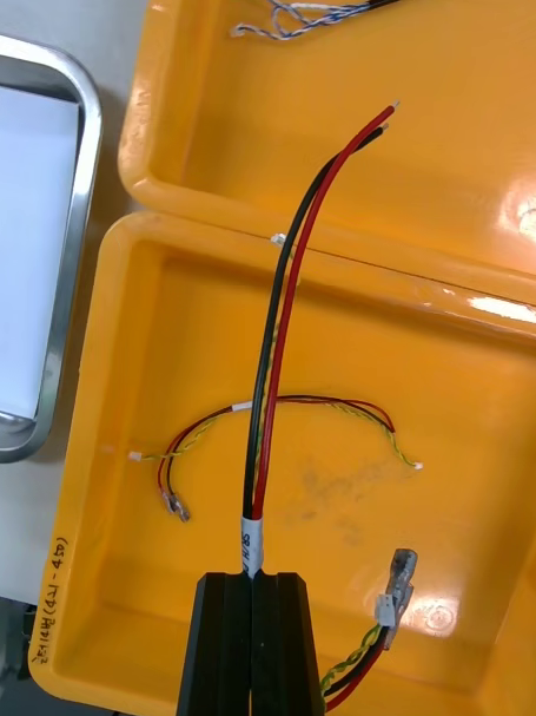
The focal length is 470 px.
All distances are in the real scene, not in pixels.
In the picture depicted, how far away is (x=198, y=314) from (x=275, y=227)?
0.313ft

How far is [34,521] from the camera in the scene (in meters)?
0.343

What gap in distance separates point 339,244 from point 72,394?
0.212m

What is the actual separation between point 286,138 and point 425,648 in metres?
0.381

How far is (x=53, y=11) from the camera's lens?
0.284 meters

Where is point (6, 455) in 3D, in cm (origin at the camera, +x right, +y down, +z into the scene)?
(-17.4, 6.5, 30.2)

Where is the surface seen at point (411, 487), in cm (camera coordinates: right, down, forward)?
(10.2, 9.2, 33.2)

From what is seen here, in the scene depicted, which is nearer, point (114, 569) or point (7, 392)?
point (7, 392)

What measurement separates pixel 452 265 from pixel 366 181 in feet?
0.296

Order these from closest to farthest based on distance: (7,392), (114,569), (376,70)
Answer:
(376,70), (7,392), (114,569)

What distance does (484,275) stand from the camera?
244mm

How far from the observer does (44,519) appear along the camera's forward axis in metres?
0.343

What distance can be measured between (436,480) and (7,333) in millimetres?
317

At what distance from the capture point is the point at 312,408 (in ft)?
1.056

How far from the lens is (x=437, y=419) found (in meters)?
0.323

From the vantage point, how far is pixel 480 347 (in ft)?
1.032

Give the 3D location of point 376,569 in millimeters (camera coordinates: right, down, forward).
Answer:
(80, 156, 343)

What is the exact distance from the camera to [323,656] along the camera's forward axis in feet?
1.164

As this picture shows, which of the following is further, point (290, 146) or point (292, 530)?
point (292, 530)

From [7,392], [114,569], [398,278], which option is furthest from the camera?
[114,569]

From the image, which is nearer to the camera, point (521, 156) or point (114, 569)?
point (521, 156)

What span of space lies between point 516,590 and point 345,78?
37.4 centimetres

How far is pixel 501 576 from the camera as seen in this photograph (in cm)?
34.4
